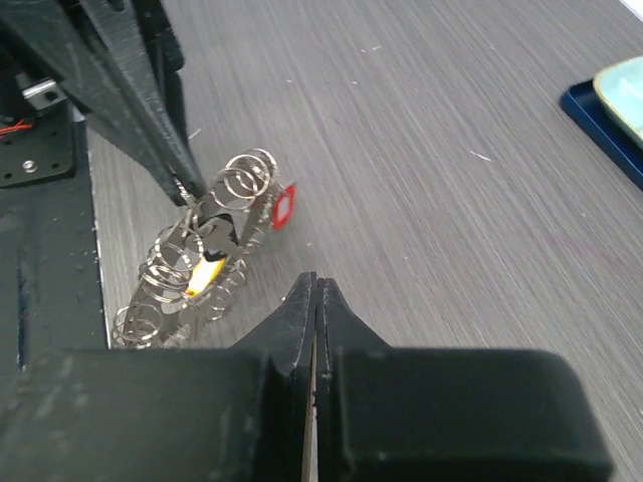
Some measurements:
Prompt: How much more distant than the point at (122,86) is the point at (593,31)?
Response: About 343 millimetres

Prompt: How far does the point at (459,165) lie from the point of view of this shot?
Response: About 392 millimetres

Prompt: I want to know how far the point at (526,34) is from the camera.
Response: About 492 millimetres

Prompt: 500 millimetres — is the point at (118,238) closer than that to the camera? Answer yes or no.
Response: Yes

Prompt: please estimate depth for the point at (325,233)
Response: About 349 millimetres

